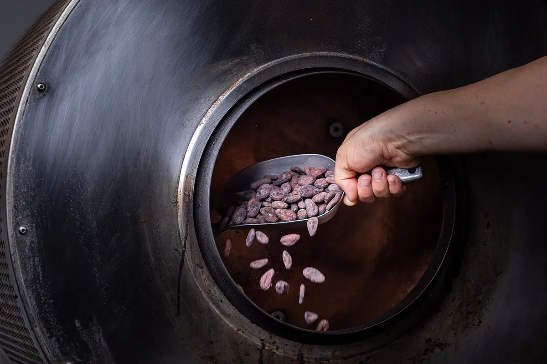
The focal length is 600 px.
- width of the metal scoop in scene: 80 mm.
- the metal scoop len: 231 mm.
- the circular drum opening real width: 315 mm.
